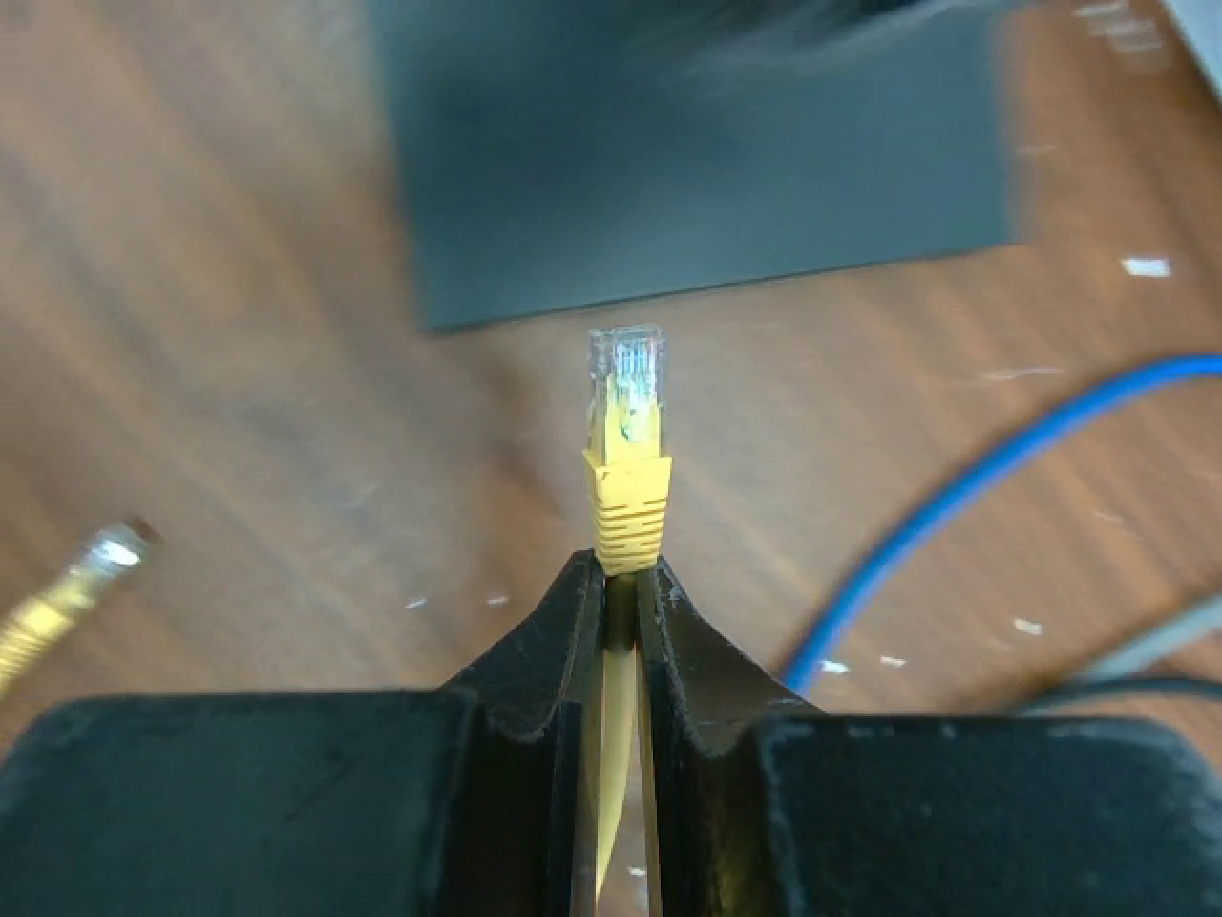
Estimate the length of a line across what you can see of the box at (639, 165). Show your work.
Real size ≈ 15.4 cm
Edges: (398, 165), (1007, 165)
Size in pixels = 1007 - 398 = 609 px
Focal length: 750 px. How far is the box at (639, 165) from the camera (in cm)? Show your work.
Distance from the camera = focal length * real size / size in pixels = 750 * 15.4 / 609 = 19.0 cm
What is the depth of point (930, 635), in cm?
23.7
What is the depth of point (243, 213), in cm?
18.8
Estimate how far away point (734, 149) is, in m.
0.182
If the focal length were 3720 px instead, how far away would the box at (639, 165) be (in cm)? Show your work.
Distance from the camera = focal length * real size / size in pixels = 3720 * 15.4 / 609 = 94.1 cm
